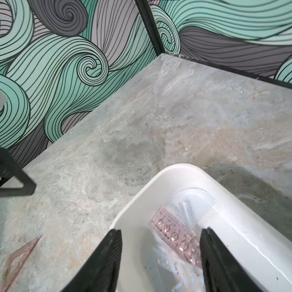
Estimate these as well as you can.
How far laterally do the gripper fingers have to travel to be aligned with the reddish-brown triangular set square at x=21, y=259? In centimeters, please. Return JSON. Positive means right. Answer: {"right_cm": -29.2}
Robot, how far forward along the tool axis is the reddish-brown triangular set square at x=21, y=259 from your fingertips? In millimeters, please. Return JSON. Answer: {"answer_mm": 144}
